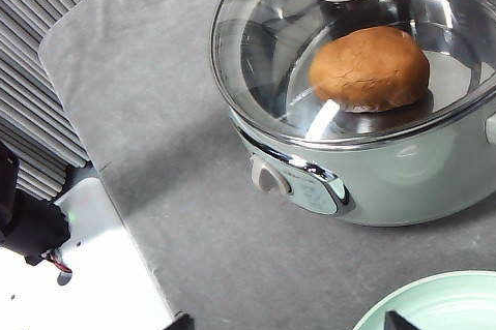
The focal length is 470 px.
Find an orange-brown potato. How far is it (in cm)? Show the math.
Location: (371, 68)
Endpoints: (309, 69), (429, 69)
Apparent size = 429 − 309 = 120 px
Real size ≈ 9.2 cm
Distance = focal length × real size ÷ apparent size = 470 × 9.2 ÷ 120 = 36.0 cm
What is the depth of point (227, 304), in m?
0.419
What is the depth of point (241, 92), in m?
0.350
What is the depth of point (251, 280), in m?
0.419
